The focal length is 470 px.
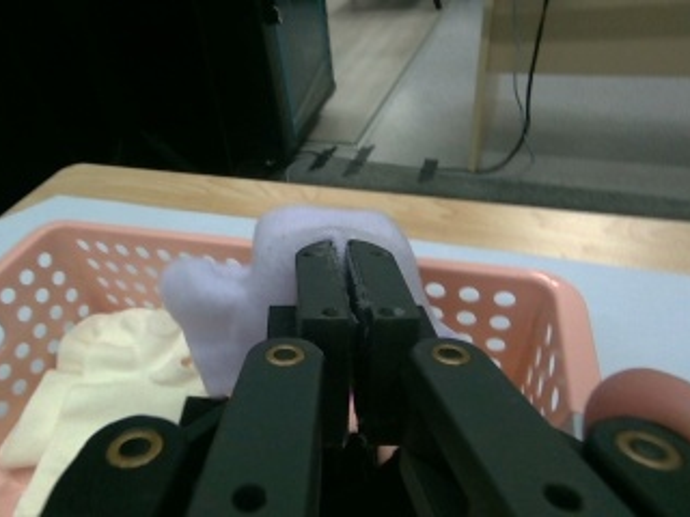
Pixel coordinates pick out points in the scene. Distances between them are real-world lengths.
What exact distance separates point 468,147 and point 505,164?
144mm

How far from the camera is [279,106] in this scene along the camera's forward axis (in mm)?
1481

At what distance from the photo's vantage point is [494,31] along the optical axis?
4.142ft

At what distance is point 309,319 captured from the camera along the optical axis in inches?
3.08

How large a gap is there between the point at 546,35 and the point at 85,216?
119.7 cm

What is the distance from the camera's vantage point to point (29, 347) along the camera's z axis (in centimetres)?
25.8

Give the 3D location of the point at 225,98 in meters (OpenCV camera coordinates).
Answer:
(-0.371, -0.498, 1.421)

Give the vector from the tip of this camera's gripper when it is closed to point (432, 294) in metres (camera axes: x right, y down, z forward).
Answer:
(0.041, 0.010, 0.110)

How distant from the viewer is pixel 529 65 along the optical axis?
4.166 feet

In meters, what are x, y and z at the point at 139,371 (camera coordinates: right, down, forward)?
(-0.118, 0.065, 0.258)

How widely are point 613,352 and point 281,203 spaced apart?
28.0cm

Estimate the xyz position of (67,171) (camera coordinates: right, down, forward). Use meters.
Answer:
(-0.325, -0.103, 0.521)

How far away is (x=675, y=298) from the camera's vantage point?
290 mm

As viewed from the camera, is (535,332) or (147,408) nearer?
(535,332)

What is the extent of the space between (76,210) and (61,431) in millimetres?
270

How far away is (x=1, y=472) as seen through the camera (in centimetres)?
23.3

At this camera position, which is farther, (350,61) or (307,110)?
(350,61)

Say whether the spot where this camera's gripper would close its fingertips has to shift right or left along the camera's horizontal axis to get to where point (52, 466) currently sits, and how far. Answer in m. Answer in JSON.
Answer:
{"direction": "left", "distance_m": 0.145}

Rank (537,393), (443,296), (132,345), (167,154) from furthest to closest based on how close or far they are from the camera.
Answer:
(167,154)
(132,345)
(443,296)
(537,393)

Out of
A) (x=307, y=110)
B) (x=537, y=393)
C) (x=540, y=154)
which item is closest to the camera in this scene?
(x=537, y=393)

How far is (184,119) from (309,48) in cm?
60.0

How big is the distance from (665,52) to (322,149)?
1.045 m

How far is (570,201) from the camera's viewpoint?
142.3 cm

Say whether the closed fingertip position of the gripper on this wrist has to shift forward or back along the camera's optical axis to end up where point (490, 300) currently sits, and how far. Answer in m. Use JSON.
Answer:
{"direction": "forward", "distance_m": 0.103}

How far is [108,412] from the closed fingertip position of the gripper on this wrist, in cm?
19.5

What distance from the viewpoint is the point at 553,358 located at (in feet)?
0.611

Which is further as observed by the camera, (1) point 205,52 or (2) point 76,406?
(1) point 205,52
